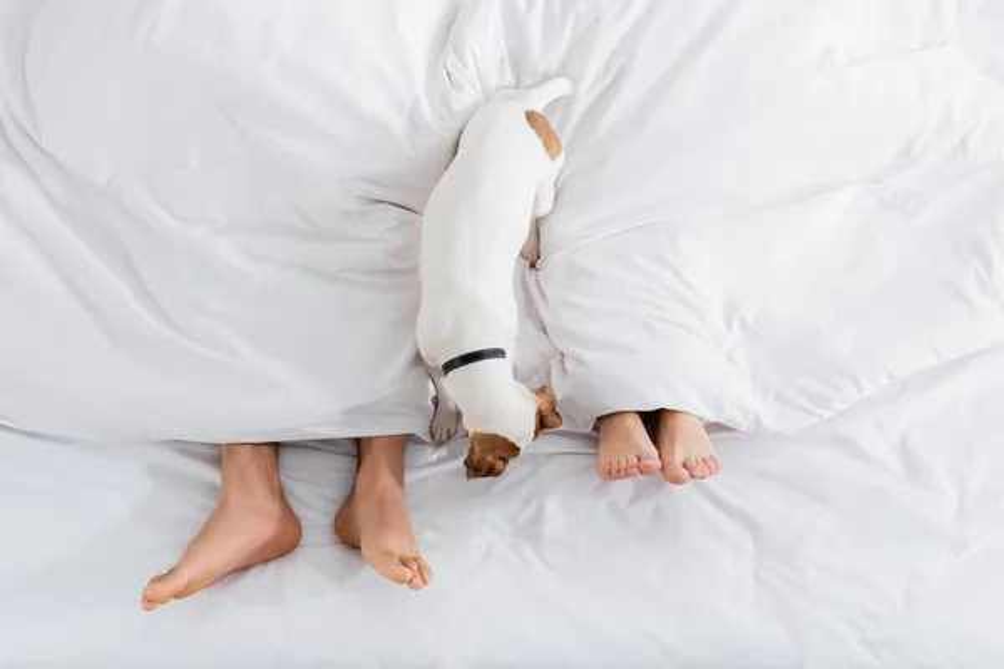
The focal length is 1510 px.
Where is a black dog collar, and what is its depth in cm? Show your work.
Location: (472, 358)
Edges: (444, 367), (504, 350)
Size in the image = √((504 − 444)² + (367 − 350)²) = 62 px
True size ≈ 8.2 cm
Distance from the camera = focal length × true size / size in the image = 1510 × 8.2 / 62 = 199.7 cm
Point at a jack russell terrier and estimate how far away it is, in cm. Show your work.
Location: (482, 276)
Edges: (469, 477), (502, 92)
Size in the image = √((502 − 469)² + (477 − 92)²) = 386 px
True size ≈ 51.6 cm
Distance from the camera = focal length × true size / size in the image = 1510 × 51.6 / 386 = 201.9 cm
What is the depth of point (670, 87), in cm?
221.2
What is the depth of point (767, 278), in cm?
216.8
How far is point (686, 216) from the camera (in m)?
2.17
